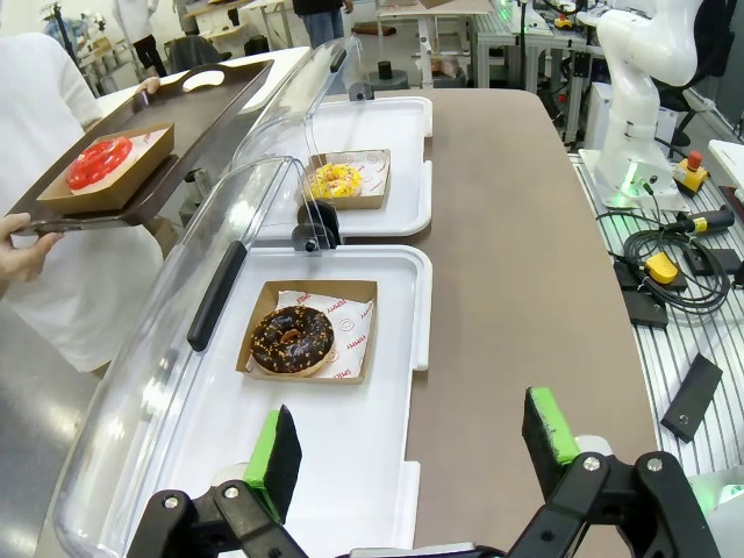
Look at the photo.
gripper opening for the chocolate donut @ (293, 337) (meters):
0.090
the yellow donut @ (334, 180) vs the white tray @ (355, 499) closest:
white tray
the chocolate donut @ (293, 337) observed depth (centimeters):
45.2
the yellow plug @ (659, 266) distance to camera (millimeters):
633
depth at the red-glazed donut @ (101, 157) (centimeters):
37.2
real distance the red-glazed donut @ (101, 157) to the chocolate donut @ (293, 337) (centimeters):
29.2
